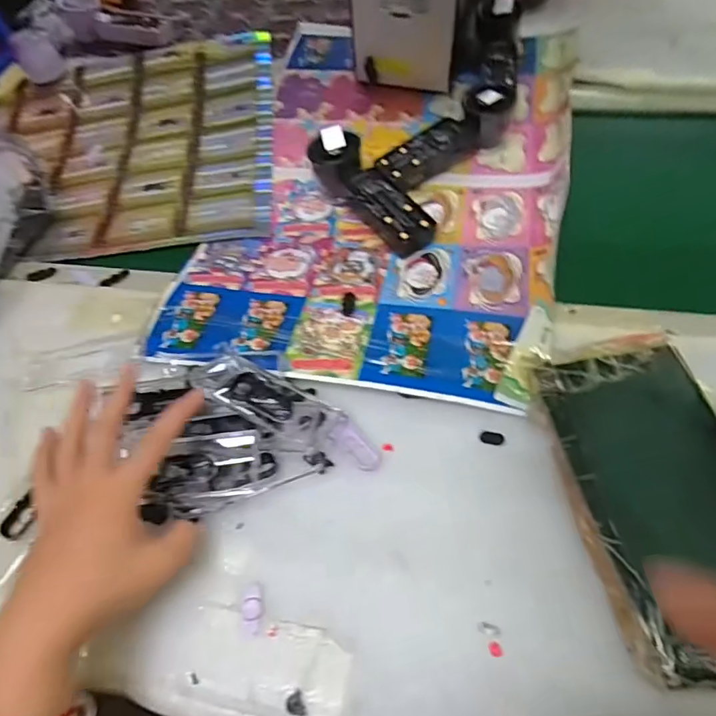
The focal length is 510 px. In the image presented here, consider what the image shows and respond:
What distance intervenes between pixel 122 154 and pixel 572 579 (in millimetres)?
695

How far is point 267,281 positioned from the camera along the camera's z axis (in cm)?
49.9

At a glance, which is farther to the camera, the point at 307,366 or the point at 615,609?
the point at 307,366

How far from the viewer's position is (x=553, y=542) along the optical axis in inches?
13.25

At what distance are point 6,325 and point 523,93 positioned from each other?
0.633 metres

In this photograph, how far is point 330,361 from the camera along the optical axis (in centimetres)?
42.0

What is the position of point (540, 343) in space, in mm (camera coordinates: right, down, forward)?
(146, -11, 411)

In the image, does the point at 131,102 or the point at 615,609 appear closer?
the point at 615,609

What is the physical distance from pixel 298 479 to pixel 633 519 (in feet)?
0.728

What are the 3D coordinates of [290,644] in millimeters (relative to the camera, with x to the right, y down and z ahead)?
(-42, 176, 314)

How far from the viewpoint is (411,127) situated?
0.621m

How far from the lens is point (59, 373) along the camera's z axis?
0.447 meters

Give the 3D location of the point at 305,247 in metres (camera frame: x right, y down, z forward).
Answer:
(-0.054, -0.114, 0.528)

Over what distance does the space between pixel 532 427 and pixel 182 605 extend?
0.267 meters

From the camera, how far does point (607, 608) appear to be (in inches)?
12.09

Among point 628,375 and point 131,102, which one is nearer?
point 628,375

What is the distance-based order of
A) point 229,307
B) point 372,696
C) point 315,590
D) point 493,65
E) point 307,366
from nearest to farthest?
point 372,696, point 315,590, point 307,366, point 229,307, point 493,65

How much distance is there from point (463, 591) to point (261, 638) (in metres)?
0.130

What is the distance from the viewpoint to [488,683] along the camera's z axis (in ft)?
0.974

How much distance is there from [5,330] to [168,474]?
25.8 cm

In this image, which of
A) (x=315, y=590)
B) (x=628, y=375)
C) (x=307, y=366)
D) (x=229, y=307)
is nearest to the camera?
(x=315, y=590)

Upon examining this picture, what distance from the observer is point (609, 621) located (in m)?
0.303

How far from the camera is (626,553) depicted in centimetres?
30.8
